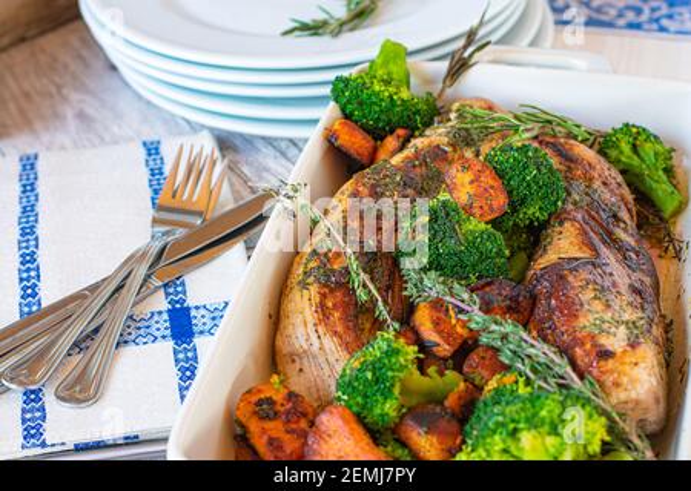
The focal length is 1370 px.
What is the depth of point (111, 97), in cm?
107.7
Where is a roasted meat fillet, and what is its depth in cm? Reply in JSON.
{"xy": [601, 286], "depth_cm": 70.4}
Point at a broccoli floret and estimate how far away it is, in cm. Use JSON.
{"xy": [533, 427], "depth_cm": 60.9}
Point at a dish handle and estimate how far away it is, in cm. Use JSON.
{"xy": [547, 59], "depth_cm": 92.0}
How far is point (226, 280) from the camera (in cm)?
85.3
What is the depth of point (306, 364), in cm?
70.4
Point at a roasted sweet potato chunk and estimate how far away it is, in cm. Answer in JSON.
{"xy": [341, 438], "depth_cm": 62.7}
